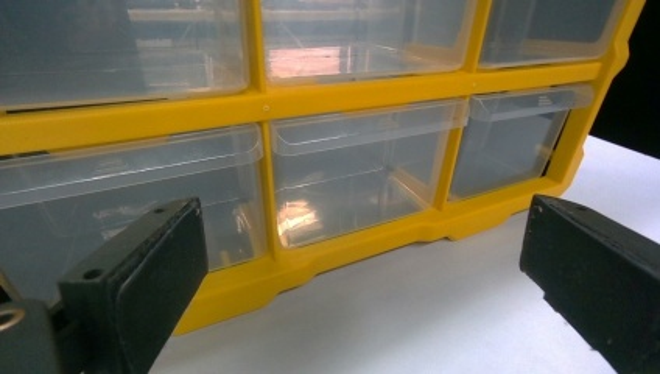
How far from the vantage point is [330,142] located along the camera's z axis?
16.3cm

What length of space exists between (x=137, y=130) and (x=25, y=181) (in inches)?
1.63

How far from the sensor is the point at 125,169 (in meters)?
0.13

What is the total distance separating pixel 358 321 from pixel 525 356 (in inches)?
3.38

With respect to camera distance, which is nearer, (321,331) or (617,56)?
(321,331)

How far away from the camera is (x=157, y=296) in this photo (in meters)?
0.07

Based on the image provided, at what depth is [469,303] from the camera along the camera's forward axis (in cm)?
19.9

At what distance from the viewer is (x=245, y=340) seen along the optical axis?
6.81 inches

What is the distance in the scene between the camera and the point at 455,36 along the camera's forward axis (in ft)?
0.59

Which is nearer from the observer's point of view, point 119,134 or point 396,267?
point 119,134

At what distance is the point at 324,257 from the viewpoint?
0.20 metres

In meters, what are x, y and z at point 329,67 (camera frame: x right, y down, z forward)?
(0.000, -0.056, 0.159)

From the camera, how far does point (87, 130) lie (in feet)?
0.39

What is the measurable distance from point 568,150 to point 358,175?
189 millimetres

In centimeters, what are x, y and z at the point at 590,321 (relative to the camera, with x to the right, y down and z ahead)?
(4.9, 2.6, 6.3)

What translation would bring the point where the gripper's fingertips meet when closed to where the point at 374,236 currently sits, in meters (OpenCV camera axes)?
(0.018, 0.025, 0.102)

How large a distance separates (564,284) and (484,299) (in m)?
0.15

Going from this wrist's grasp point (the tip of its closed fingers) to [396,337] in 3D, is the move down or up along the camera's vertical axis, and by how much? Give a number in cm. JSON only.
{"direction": "down", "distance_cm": 7.3}

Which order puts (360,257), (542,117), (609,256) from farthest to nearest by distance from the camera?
(542,117) > (360,257) > (609,256)

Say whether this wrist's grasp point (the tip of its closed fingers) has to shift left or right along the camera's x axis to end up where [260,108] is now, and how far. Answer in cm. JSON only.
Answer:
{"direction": "left", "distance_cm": 4.0}

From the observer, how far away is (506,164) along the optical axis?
255 millimetres

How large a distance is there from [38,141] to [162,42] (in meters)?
0.06

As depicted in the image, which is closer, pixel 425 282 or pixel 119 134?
pixel 119 134

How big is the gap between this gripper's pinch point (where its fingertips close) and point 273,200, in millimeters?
69

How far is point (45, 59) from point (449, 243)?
0.788 feet

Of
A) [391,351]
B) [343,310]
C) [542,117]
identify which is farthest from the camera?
[542,117]

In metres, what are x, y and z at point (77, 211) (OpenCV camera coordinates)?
(-0.106, 0.010, 0.141)
